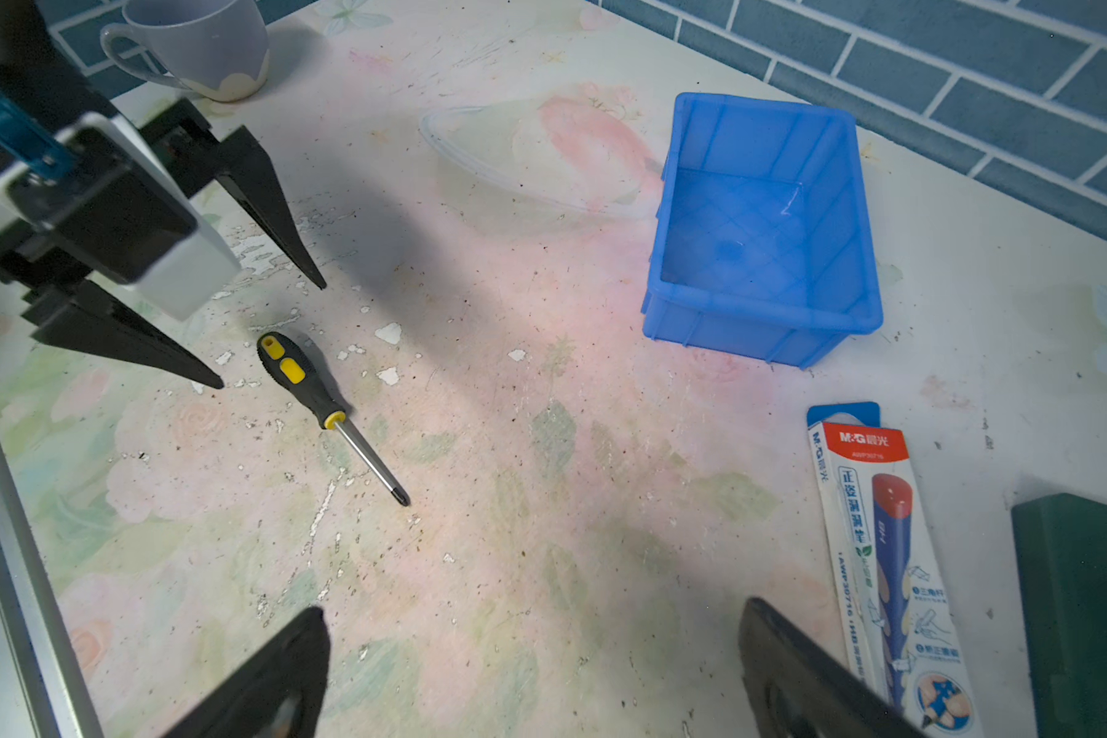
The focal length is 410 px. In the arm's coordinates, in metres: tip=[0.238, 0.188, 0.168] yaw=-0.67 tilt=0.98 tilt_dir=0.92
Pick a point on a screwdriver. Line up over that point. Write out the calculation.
Screwdriver: pixel (280, 355)
Going straight down, the gripper lands at: (530, 625)
Offset right in the picture ≈ -0.174 m
Offset up in the picture ≈ 0.153 m
Picture right, in the arm's axes = (cos(yaw), sin(yaw)) = (cos(-0.67), sin(-0.67)) = (0.784, -0.621)
Picture up, in the arm's axes = (-sin(yaw), cos(yaw)) = (0.621, 0.784)
Move = offset right · picture right + offset up · picture up = -0.174 · (0.784, -0.621) + 0.153 · (0.621, 0.784) = (-0.041, 0.228) m
Target = tip + move = (0.238, 0.188) + (-0.041, 0.228) = (0.197, 0.416) m
Distance to move = √((-0.041)² + 0.228²) = 0.232 m
Already lined up (within 0.02 m)? 0.232 ≥ 0.02, so no
